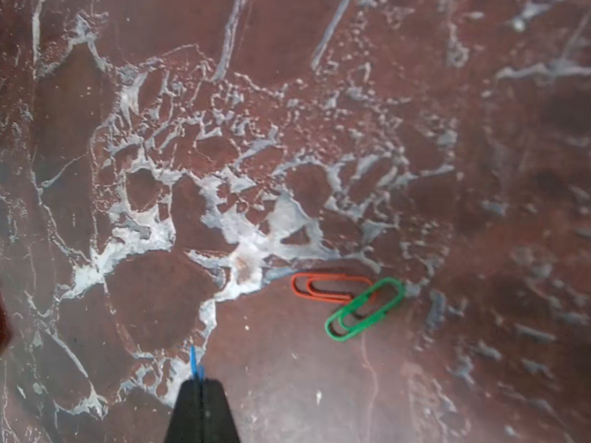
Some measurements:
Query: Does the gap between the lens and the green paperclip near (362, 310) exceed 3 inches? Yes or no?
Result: Yes.
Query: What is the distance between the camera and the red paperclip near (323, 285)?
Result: 0.131 metres or so.
